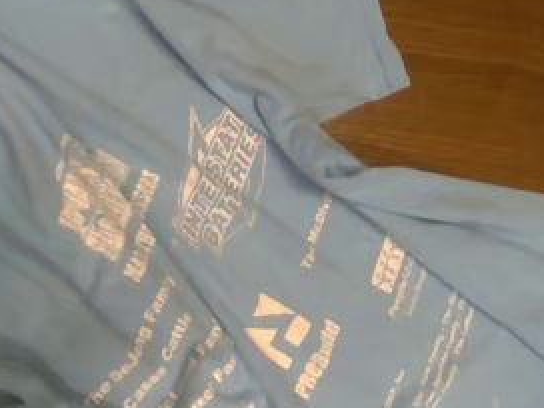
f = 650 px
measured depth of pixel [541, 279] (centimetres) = 51.1
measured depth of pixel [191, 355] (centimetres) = 41.2
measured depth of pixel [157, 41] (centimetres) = 42.9
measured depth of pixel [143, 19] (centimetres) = 42.9
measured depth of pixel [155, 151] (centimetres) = 41.9
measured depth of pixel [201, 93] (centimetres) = 43.5
